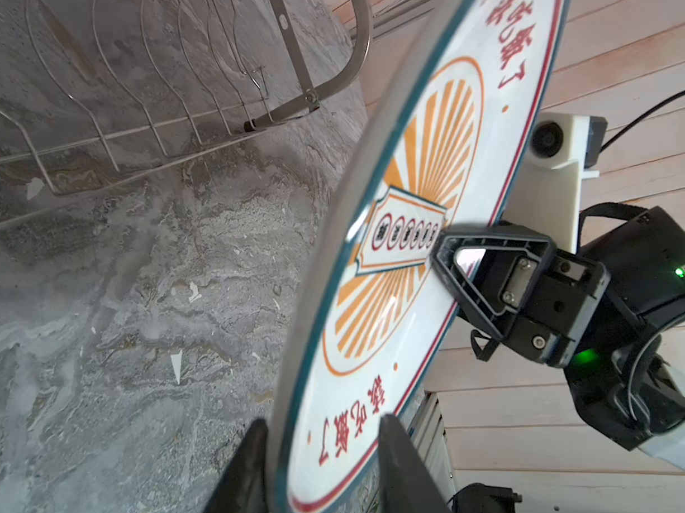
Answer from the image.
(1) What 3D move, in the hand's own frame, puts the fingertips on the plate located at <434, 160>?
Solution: 3.5 centimetres to the right / 4.9 centimetres up / 5.5 centimetres forward
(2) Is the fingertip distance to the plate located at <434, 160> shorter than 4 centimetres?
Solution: no
